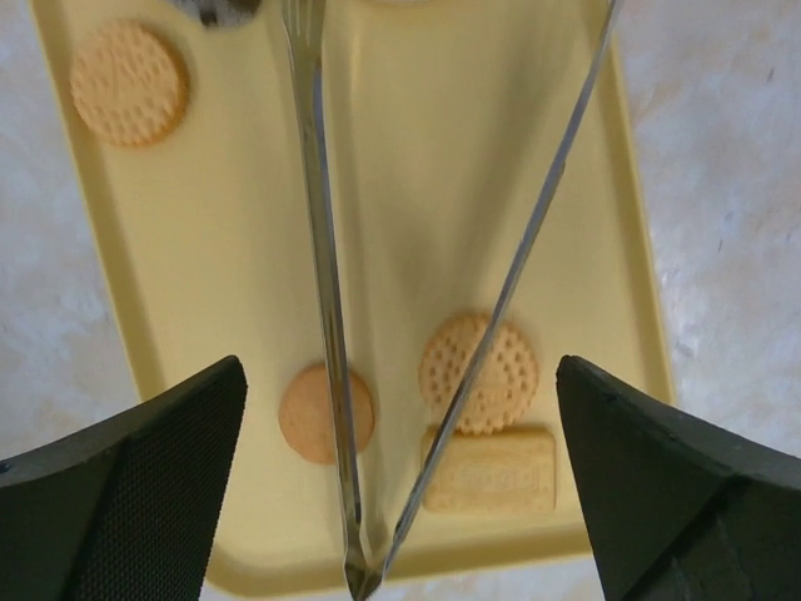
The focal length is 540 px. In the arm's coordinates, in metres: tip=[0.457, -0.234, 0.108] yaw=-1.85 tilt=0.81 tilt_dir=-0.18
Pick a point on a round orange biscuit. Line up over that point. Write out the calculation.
Round orange biscuit: at (128, 74)
Where the gripper would land: (419, 333)
Gap right in the image ≈ -0.118 m
Gap up in the image ≈ 0.106 m
Image right, in the arm's axes = (cos(yaw), sin(yaw)) = (cos(-1.85), sin(-1.85)) = (-0.276, -0.961)
Image up, in the arm's axes = (-sin(yaw), cos(yaw)) = (0.961, -0.276)
Move = gap right · image right + gap up · image up = -0.118 · (-0.276, -0.961) + 0.106 · (0.961, -0.276) = (0.134, 0.084) m
New position = tip + move = (0.457, -0.234) + (0.134, 0.084) = (0.591, -0.150) m
Distance to move = √(0.134² + 0.084²) = 0.158 m
Lined up to begin with (within 0.02 m)? 0.158 ≥ 0.02, so no
